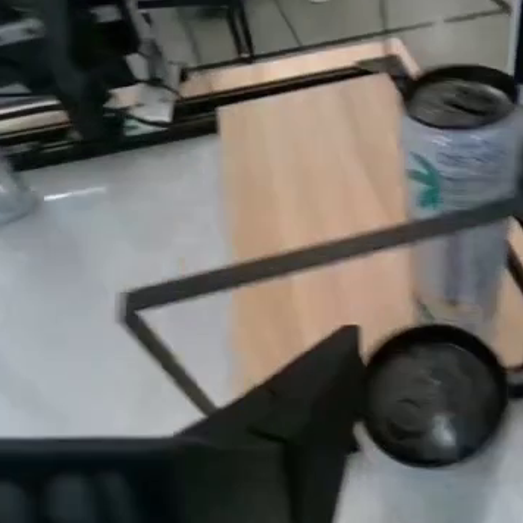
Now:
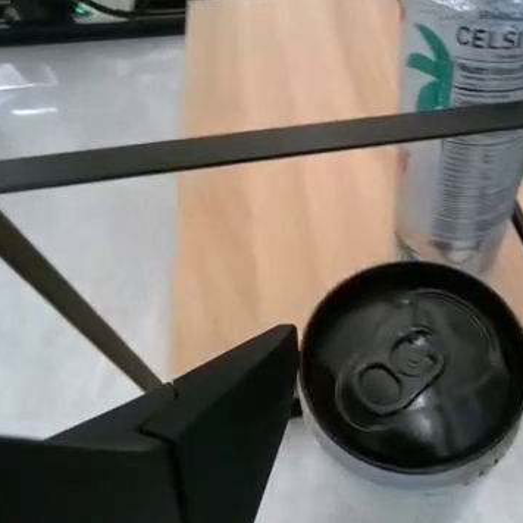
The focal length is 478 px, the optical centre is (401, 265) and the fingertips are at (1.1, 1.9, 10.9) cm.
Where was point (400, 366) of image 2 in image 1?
[421, 399]
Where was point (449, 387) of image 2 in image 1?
[456, 410]
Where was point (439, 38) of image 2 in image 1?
[429, 162]
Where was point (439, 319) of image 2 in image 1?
[448, 365]
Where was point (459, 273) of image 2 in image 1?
[460, 331]
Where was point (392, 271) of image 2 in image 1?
[412, 334]
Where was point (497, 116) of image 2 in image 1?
[472, 218]
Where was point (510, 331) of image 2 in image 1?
[498, 370]
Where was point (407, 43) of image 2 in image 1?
[407, 162]
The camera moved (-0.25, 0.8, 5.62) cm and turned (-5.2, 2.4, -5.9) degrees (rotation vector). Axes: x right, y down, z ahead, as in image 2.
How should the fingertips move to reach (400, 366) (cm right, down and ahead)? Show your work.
Match in image 1: (421, 399)
Lens distortion: small, but the parallax is too slight for a reliable depth
Estimated depth: about 10.9 cm
Right of the camera = (x - centre x) * depth / focal length = (400 - 401) * 10.9 / 478 = 0.0 cm
Down from the camera = (y - centre y) * depth / focal length = (366 - 265) * 10.9 / 478 = 2.3 cm
Offset = (right, down, depth) - fingertips = (0.0, 2.3, 10.9) - (1.1, 1.9, 10.9) = (-1.1, 0.4, 0.0) cm
Between the fingers? yes
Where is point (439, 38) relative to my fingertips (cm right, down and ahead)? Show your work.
Match in image 1: (429, 162)
Lens distortion: small
With the camera's turn undone = (429, 162) rotated by (5.2, -2.4, 5.9) degrees = (422, 118)
Parallax in y = 118 - 38 = 80 px
Pixels from centre = 118 - 265 = -147 px
Depth = (focal length * move down - pixels from centre * move ahead) / parallax = (478 * 0.8 - (-147) * 5.62) / 80 = (382.4 - (-826.14)) / 80 = 1208.54 / 80 = 15.1 cm
Right of the camera = (x - centre x) * depth / focal length = (439 - 401) * 15.1 / 478 = 1.2 cm
Down from the camera = (y - centre y) * depth / focal length = (38 - 265) * 15.1 / 478 = -7.2 cm
Offset = (right, down, depth) - fingertips = (1.2, -7.2, 15.1) - (1.1, 1.9, 10.9) = (0.1, -9.1, 4.2) cm
Between the fingers? no
